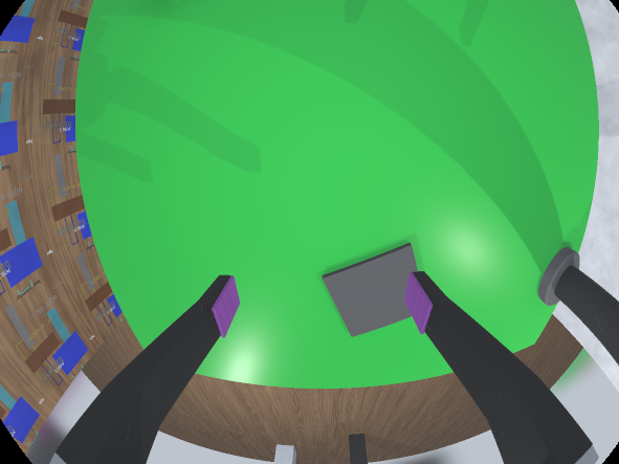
What's the depth to the spot at column 161, row 32?
(A) 32 mm (B) 124 mm (C) 50 mm (D) 79 mm
B
What's the depth to the tile at column 373, row 290?
(A) 126 mm (B) 200 mm
B
What's the depth to the spot at column 202, row 120?
(A) 224 mm (B) 111 mm (C) 318 mm (D) 157 mm
D
What's the depth to the spot at column 131, row 200?
(A) 186 mm (B) 400 mm
A
What's the depth to the spot at column 97, row 96?
(A) 144 mm (B) 307 mm
A
